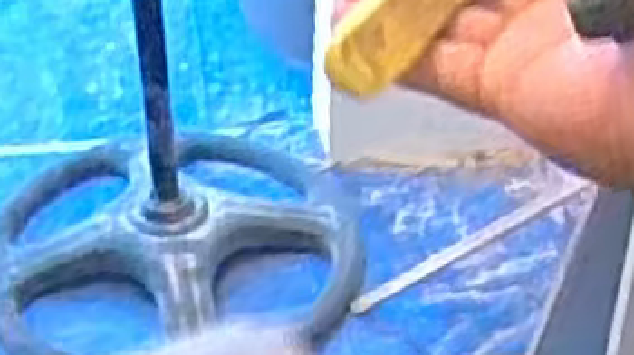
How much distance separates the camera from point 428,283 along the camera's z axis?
1712 millimetres

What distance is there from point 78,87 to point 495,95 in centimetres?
172.3

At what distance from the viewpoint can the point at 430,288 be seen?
1706mm

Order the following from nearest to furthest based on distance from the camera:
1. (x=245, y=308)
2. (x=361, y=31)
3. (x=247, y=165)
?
1. (x=361, y=31)
2. (x=245, y=308)
3. (x=247, y=165)

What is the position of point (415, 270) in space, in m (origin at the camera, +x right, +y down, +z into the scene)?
(0.130, 0.122, 1.732)

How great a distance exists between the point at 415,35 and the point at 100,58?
5.779ft

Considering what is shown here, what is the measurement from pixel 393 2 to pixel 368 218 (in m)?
1.439

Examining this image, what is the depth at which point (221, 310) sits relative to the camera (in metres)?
1.655

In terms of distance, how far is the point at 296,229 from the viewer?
1684 mm

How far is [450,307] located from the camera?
167.3 centimetres

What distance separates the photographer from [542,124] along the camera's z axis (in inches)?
14.54

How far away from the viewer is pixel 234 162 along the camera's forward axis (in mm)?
1945

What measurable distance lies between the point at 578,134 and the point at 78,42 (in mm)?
1850

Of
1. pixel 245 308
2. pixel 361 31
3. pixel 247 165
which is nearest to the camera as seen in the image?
pixel 361 31

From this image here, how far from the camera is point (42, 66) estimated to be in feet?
6.878

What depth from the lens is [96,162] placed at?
189.2 centimetres

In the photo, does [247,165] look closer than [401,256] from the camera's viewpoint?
No

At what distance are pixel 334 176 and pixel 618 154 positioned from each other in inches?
61.71

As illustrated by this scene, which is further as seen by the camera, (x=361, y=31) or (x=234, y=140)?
(x=234, y=140)

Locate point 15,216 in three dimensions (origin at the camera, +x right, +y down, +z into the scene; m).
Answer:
(-0.405, 0.052, 1.802)

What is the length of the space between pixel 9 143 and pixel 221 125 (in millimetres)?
310

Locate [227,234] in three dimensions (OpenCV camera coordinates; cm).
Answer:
(-11.3, 7.2, 168.5)

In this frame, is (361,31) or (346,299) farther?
(346,299)
